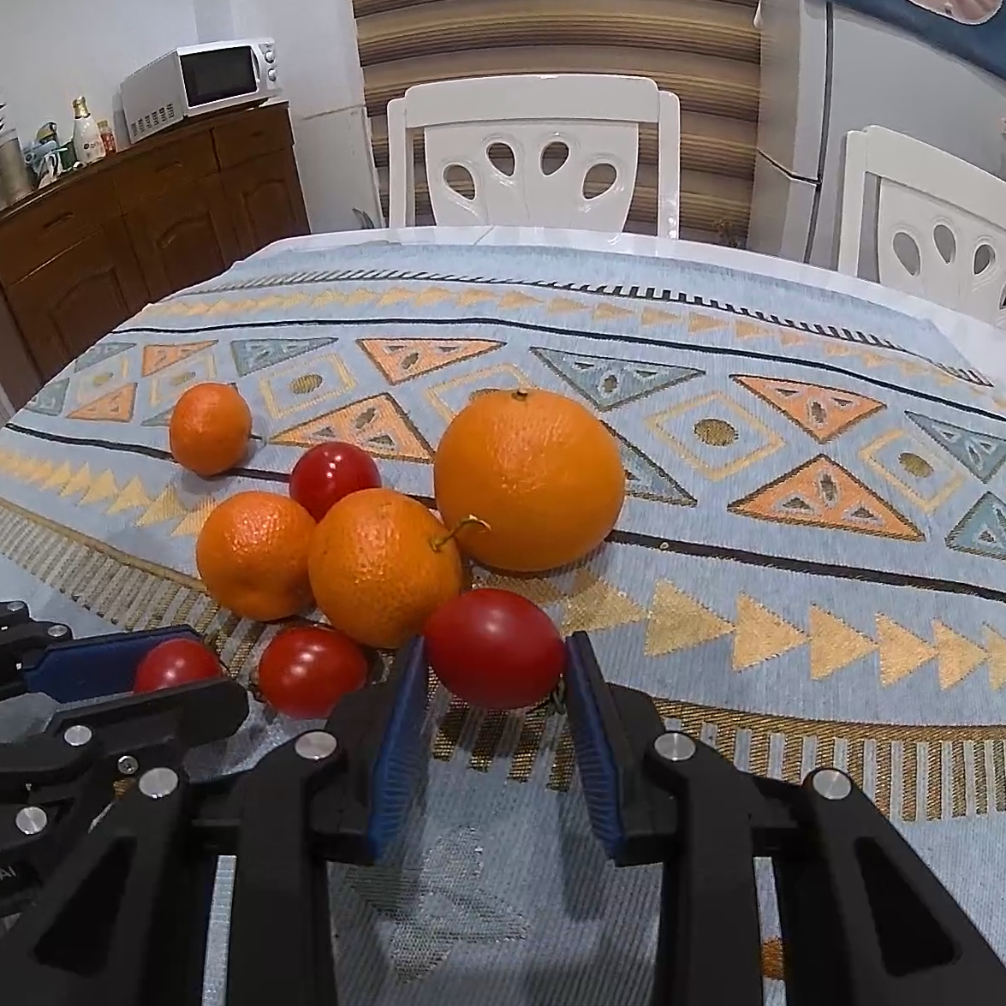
Input: To pick up the slightly plumper red tomato at pixel (492, 650), how wide is it across in cm? Just the number.
Output: 2.8
Input: Which is nearer to us in this shot, the slightly plumper red tomato at pixel (492, 650) or the blue-and-orange patterned woven cloth at pixel (835, 637)?
Output: slightly plumper red tomato
